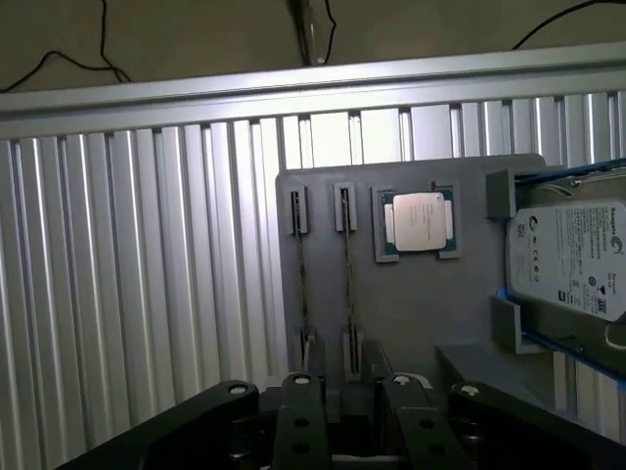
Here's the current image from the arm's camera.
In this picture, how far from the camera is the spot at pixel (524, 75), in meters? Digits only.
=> 0.299
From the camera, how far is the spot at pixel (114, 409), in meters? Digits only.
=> 0.322
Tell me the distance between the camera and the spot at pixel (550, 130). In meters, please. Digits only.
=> 0.298
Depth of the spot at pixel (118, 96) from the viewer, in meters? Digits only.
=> 0.311
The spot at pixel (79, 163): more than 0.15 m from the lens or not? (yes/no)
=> Yes.
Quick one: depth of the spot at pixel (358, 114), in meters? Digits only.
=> 0.307
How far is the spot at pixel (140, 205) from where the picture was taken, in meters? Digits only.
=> 0.316
